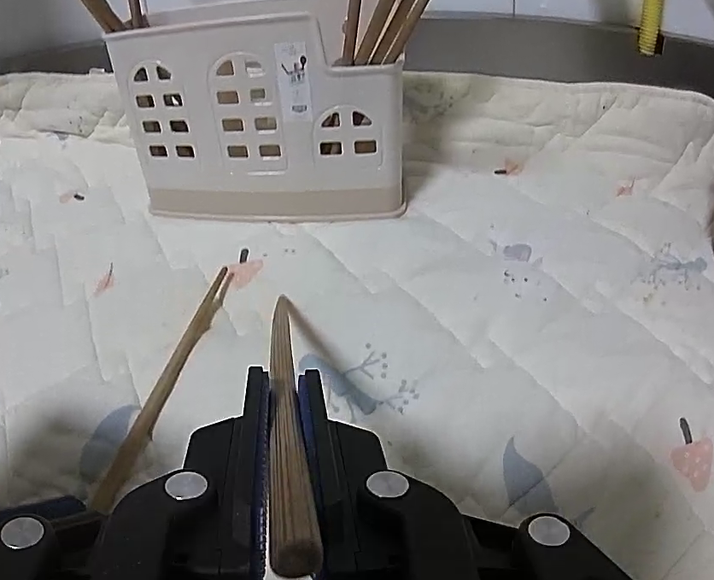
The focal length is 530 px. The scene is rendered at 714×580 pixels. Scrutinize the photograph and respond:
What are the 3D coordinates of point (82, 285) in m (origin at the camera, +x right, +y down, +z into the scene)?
(-0.178, -0.001, 0.309)

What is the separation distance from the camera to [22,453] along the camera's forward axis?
0.687 feet

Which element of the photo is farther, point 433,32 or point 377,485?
point 433,32

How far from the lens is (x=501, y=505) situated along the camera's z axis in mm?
194

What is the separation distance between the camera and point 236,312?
287 millimetres

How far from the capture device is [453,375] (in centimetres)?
24.9

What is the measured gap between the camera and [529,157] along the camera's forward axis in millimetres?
401

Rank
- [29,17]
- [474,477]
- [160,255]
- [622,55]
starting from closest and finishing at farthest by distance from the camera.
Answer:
[474,477], [160,255], [622,55], [29,17]

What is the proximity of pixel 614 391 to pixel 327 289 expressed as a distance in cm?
16.7

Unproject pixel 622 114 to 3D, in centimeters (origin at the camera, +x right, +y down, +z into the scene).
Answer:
(22.8, -14.0, 38.5)

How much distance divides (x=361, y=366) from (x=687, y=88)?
380 mm

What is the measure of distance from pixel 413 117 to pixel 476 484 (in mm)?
303

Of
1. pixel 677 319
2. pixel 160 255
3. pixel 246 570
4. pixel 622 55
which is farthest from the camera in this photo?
pixel 622 55

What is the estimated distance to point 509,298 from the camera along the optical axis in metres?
0.289

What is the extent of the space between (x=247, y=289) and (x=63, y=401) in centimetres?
12.3

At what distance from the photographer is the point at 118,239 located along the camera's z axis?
349 millimetres

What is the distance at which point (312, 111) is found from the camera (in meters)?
0.308

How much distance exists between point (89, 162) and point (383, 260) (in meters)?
0.306

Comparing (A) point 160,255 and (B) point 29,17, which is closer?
(A) point 160,255

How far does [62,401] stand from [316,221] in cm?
20.2

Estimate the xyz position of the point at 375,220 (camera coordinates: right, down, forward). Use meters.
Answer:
(0.013, -0.046, 0.354)

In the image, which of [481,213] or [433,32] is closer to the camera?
[481,213]

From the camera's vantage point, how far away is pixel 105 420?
0.228 m
